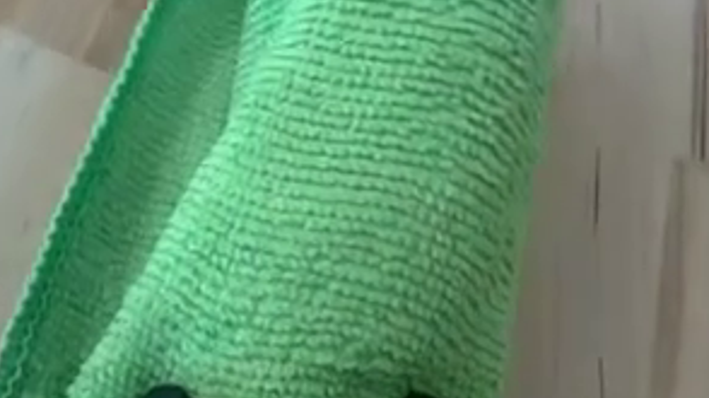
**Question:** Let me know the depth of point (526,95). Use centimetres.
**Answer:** 12.7

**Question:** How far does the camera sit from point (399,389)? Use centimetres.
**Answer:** 10.2

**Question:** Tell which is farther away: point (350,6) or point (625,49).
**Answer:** point (625,49)

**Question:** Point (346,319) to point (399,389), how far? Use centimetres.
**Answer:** 1.2

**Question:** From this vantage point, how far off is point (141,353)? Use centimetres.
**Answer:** 10.2

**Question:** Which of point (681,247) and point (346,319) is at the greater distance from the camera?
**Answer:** point (681,247)

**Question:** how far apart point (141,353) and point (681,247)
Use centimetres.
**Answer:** 13.6

